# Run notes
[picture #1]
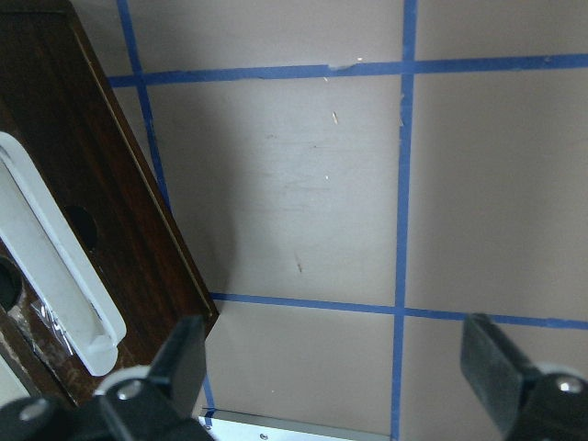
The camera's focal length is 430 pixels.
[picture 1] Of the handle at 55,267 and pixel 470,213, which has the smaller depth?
the handle at 55,267
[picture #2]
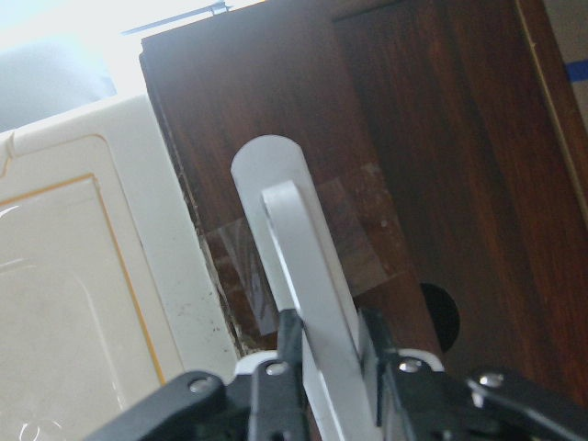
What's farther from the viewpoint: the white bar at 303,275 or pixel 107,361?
pixel 107,361
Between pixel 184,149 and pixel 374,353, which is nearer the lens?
pixel 374,353
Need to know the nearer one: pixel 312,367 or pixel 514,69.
pixel 312,367
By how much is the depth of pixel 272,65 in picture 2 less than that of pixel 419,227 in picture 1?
21.4 centimetres
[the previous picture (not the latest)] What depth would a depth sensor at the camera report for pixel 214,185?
42.2 centimetres
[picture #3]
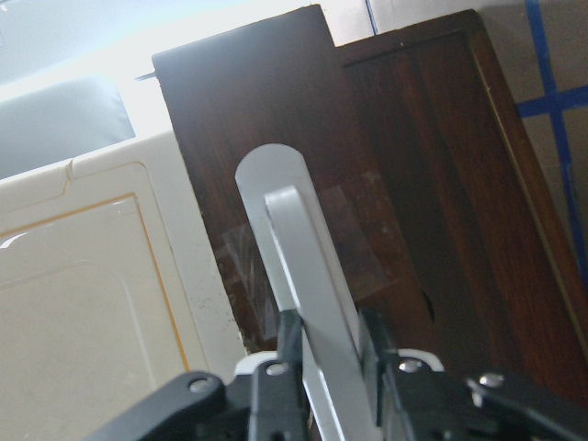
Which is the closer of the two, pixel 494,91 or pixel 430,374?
pixel 430,374
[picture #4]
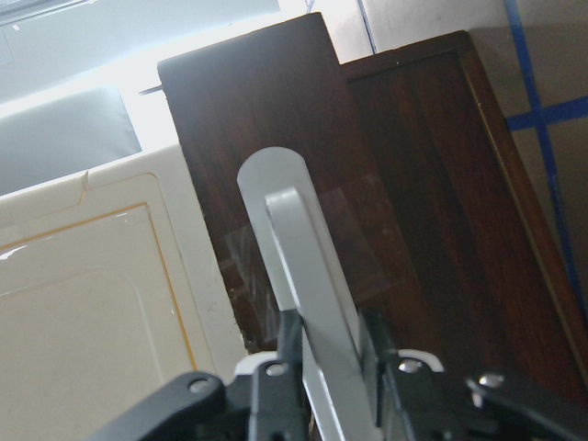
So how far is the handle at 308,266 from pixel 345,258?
4.3 centimetres
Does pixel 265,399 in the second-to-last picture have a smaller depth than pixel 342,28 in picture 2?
yes
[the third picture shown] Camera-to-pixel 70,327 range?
26.0 centimetres
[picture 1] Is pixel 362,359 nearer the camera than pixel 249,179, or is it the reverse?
pixel 249,179
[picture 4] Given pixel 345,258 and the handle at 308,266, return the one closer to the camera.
the handle at 308,266
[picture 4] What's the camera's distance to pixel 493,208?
28.6 centimetres
